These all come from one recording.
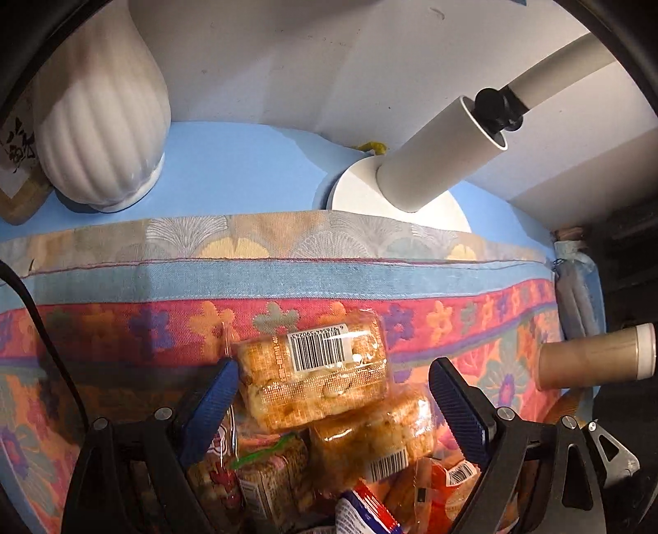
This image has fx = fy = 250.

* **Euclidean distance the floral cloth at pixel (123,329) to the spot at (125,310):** 1.1 cm
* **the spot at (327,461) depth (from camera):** 11.3 cm
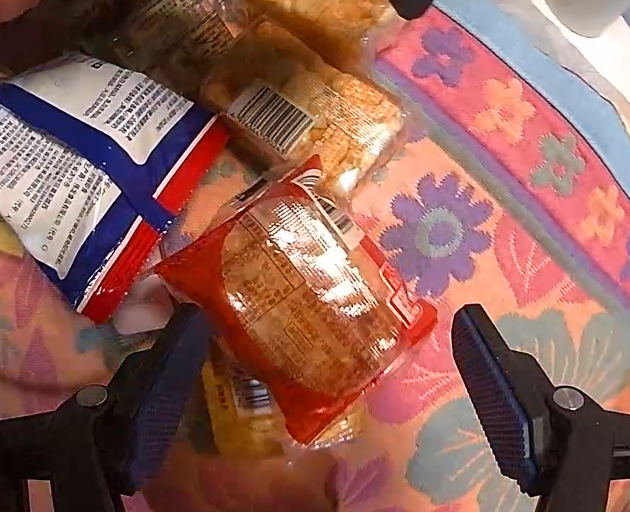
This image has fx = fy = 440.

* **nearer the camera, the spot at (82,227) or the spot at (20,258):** The spot at (82,227)
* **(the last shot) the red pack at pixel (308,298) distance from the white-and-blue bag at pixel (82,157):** 8.9 cm
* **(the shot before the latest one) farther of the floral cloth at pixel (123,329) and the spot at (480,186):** The spot at (480,186)
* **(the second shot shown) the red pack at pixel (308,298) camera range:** 12.6 cm
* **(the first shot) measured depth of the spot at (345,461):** 11.5 cm
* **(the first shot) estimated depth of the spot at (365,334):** 12.6 cm
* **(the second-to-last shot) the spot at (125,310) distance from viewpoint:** 10.9 cm
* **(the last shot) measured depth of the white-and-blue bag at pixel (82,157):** 13.0 cm
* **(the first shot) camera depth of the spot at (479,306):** 19.5 cm
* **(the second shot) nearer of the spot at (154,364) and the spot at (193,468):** The spot at (154,364)
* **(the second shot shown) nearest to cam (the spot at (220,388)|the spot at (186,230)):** The spot at (220,388)
